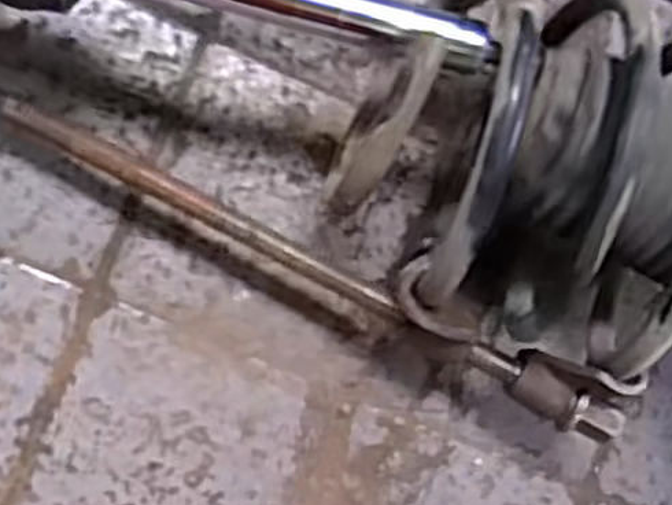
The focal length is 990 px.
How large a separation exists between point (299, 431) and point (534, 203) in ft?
0.655

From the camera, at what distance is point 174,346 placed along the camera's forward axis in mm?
557

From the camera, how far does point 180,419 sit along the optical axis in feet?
1.825

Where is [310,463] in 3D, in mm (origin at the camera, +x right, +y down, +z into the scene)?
(-14, 121, 565)

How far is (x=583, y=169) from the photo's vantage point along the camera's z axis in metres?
0.437

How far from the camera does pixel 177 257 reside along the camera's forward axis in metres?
0.560

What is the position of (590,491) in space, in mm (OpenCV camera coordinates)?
(155, 146, 583)

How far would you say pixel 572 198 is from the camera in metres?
0.444

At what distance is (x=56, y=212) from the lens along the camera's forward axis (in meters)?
0.555

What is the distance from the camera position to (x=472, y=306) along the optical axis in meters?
0.583

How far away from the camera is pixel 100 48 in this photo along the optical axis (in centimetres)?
56.3

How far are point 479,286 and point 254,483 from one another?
17.4 cm

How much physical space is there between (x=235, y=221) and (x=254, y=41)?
0.387ft

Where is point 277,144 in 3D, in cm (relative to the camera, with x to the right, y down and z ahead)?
(-3.2, -6.0, 57.2)

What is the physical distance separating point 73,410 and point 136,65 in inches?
7.57

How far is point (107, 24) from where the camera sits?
0.564m
